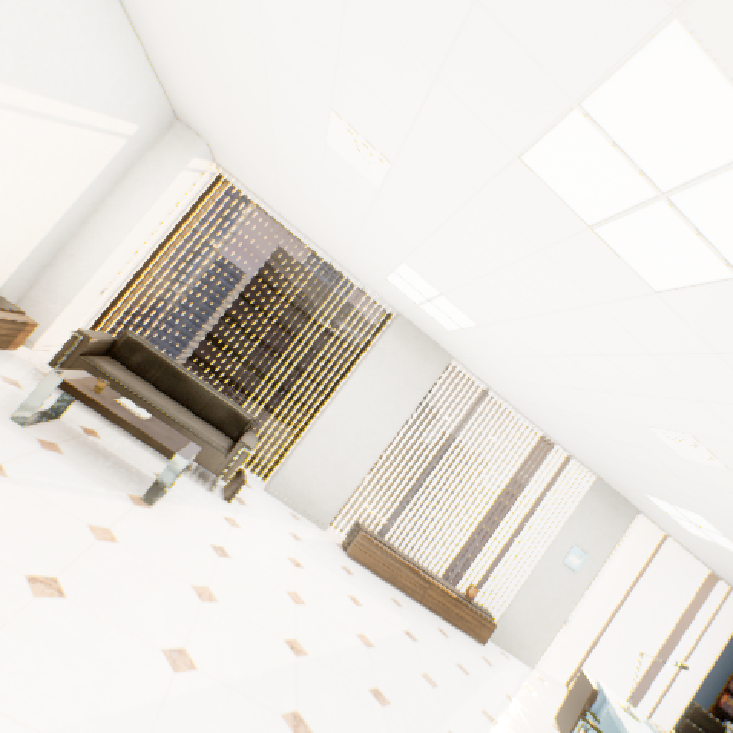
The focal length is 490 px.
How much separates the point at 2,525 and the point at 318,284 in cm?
6159

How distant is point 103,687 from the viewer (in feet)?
7.10

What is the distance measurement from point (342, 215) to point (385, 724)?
4235mm

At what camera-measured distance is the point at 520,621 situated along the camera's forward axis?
7.13 metres

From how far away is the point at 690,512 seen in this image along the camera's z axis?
550cm

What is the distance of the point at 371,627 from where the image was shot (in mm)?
4621

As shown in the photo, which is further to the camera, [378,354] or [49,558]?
[378,354]

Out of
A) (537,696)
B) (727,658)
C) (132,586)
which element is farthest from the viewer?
(727,658)

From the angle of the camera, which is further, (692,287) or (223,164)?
(223,164)

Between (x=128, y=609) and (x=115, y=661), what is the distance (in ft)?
1.36

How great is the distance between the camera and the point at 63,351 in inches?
198

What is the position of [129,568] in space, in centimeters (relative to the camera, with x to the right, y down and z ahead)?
(-143, 124, 310)

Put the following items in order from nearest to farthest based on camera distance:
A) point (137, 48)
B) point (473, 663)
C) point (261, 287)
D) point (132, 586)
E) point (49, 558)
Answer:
1. point (49, 558)
2. point (132, 586)
3. point (137, 48)
4. point (473, 663)
5. point (261, 287)

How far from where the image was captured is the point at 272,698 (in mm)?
2767

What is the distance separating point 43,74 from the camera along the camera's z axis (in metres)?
3.98

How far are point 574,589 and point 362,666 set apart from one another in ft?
16.1

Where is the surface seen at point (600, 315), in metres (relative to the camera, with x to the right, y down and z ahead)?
(1.50, -0.32, 3.01)

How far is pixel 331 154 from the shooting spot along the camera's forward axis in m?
3.79

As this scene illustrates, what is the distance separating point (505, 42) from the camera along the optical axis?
1.82 m

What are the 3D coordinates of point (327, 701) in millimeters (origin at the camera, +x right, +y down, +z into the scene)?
(-239, 2145, 3065)

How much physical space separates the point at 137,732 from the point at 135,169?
5.56 m

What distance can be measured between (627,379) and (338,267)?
442cm

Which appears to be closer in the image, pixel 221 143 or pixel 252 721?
pixel 252 721
